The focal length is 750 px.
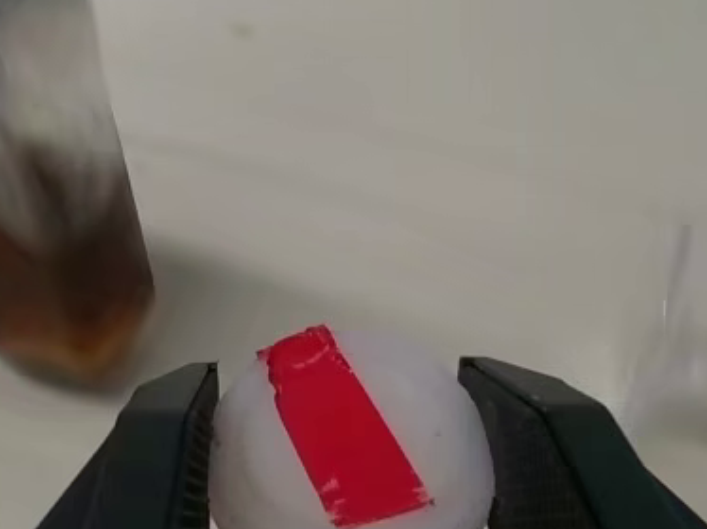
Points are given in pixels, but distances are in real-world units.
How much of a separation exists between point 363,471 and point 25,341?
17.9cm

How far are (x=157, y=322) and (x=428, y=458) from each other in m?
0.194

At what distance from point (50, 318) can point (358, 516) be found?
0.556 feet

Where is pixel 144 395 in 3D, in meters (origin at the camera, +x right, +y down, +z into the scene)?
(-0.024, 0.015, 0.082)

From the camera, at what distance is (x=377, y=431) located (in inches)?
3.23

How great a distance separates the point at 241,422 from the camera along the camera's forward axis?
8.6 centimetres

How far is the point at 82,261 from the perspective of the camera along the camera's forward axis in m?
0.213

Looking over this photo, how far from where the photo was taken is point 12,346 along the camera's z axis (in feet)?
0.746

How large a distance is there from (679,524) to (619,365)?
7.00 inches

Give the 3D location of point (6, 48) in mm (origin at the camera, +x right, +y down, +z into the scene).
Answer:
(-82, -51, 170)

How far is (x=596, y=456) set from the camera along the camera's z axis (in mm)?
72

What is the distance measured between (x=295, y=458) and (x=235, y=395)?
1.3 cm

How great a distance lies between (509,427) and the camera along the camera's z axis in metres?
0.087

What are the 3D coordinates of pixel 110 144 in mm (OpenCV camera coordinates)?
(-71, -35, 214)

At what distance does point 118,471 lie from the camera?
0.221 feet

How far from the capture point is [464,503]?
0.258ft

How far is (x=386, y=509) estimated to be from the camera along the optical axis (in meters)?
0.077

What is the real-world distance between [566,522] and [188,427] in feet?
0.124
